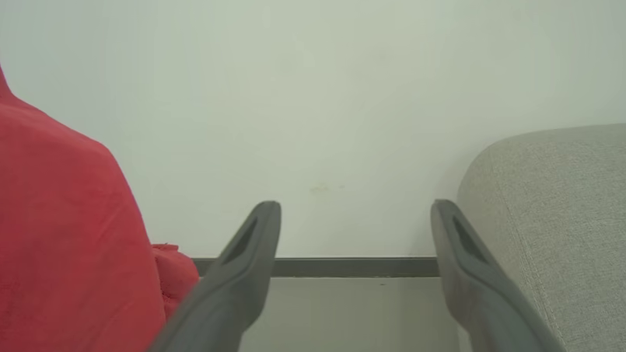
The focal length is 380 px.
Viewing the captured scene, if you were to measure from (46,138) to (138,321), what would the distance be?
0.105 meters

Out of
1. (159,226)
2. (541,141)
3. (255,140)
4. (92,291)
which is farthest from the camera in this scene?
(159,226)

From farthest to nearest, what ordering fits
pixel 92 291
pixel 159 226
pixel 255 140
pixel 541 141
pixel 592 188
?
pixel 159 226 → pixel 255 140 → pixel 541 141 → pixel 592 188 → pixel 92 291

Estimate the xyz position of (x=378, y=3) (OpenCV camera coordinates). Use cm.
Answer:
(8.7, -22.9, 51.0)

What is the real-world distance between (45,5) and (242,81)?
315 mm

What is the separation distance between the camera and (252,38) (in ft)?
1.896

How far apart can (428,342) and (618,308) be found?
0.424m

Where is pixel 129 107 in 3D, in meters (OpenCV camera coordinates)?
(-0.301, -0.113, 0.687)

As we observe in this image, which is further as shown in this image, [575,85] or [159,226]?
[159,226]

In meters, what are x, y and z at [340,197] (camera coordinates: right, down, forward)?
(0.050, 0.038, 0.678)

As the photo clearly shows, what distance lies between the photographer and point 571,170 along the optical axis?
1.157ft

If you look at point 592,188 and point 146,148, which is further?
point 146,148

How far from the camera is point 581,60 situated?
473mm

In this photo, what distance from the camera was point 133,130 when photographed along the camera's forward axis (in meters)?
0.709

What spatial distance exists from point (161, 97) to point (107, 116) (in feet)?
0.383

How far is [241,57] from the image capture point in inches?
23.49

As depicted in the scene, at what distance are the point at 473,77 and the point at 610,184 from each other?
0.260 m

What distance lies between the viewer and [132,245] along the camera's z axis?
0.730 feet

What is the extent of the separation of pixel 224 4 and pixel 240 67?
0.283 ft

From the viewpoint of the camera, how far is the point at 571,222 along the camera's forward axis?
0.964 feet

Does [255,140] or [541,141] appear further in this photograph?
[255,140]

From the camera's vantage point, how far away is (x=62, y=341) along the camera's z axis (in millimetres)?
191

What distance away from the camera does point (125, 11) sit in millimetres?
606
